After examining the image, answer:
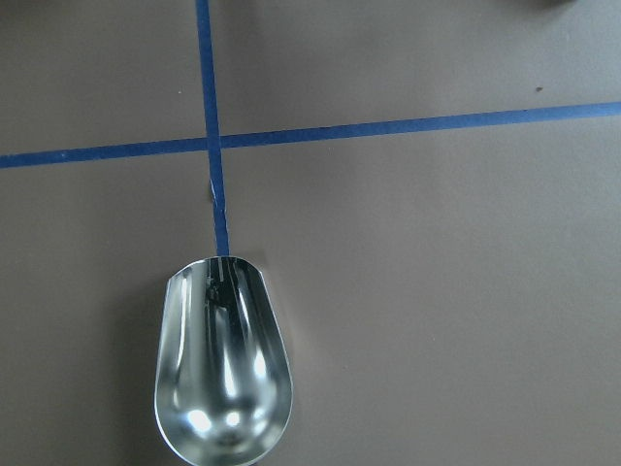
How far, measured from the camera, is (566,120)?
35.5 centimetres

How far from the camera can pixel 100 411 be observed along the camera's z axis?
1.170 feet

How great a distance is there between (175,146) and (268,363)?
0.599ft

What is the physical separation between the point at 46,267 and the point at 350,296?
0.242m

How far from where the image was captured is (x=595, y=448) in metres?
0.359

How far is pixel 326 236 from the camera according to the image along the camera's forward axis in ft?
1.166

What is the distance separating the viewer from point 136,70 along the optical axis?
0.352 metres

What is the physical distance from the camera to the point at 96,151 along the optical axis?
35.3cm

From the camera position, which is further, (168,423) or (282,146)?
(282,146)

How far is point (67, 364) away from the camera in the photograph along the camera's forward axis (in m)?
0.356

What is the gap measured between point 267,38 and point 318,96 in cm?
6.1

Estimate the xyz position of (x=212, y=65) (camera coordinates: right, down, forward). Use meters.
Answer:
(-0.078, -0.130, 0.352)

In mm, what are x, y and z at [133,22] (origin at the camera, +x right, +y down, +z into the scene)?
(-140, -164, 351)

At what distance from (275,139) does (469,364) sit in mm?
236

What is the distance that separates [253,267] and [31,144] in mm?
200

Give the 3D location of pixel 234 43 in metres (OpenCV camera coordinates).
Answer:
(-0.061, -0.148, 0.352)

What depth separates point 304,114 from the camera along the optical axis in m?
0.353

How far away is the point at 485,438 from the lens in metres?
0.359

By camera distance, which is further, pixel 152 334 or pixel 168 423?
pixel 152 334

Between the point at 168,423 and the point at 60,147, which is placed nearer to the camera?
the point at 168,423

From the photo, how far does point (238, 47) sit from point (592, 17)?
0.281m
